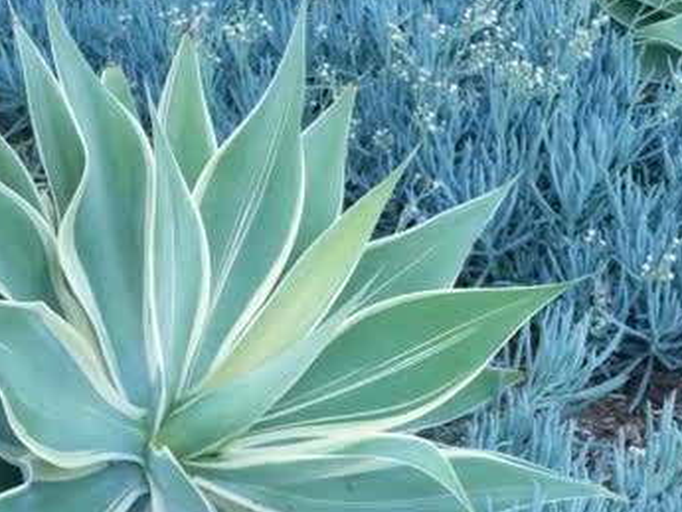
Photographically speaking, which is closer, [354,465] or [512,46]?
[354,465]

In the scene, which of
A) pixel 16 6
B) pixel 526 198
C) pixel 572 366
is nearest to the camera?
pixel 572 366

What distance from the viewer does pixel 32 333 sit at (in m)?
1.85

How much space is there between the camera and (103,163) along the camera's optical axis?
2.06 meters

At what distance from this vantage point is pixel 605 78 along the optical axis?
3243mm

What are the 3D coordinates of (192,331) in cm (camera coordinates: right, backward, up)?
(-19, -203, -10)

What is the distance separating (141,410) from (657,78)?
1.90 meters

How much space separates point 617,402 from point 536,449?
1.78 feet

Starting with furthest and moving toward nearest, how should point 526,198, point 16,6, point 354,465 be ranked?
point 16,6 → point 526,198 → point 354,465

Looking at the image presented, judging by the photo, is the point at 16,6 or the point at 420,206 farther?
the point at 16,6

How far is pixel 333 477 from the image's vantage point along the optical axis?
1.97 m

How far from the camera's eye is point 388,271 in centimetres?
225

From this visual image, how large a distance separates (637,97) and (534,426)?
116 centimetres

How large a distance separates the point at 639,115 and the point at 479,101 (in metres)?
0.35

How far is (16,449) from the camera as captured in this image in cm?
193

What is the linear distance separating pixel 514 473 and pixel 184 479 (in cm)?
43

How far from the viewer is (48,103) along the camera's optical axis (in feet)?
6.99

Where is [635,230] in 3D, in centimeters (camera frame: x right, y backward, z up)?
(53, -284, 5)

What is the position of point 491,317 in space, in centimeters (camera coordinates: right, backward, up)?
(20, -209, -8)

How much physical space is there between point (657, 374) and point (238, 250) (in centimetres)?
98

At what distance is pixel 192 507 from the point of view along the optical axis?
1900 millimetres

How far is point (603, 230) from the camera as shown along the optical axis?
2929mm

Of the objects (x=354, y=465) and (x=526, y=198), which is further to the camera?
(x=526, y=198)
